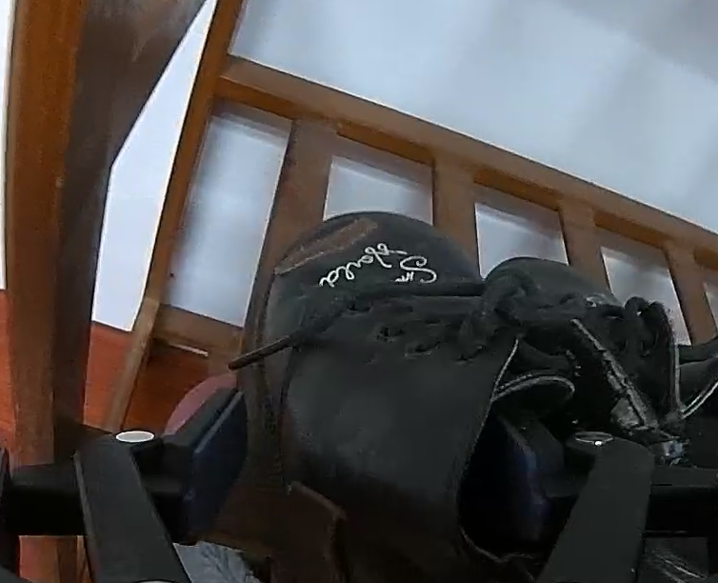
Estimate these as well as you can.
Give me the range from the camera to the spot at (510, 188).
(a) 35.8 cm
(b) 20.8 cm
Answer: (a) 35.8 cm
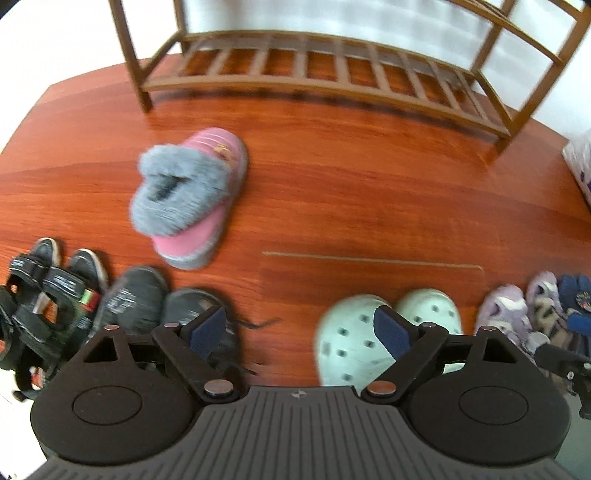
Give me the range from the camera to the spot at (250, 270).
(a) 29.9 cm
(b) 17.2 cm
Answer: (a) 29.9 cm
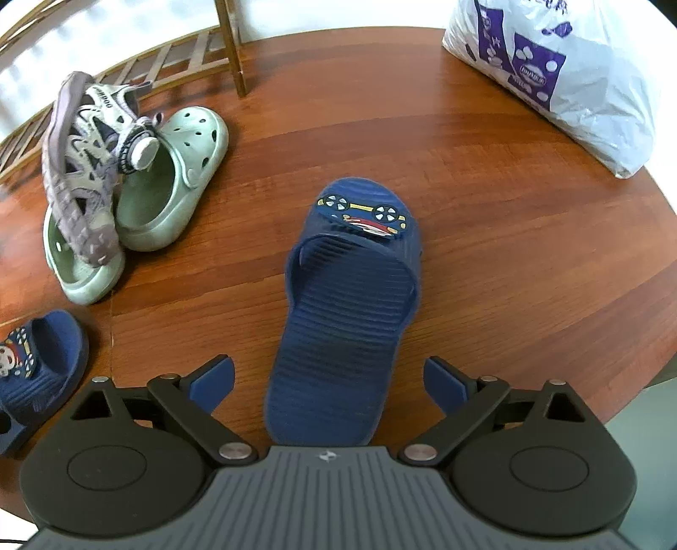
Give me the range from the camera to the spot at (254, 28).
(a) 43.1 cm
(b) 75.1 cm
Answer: (a) 43.1 cm
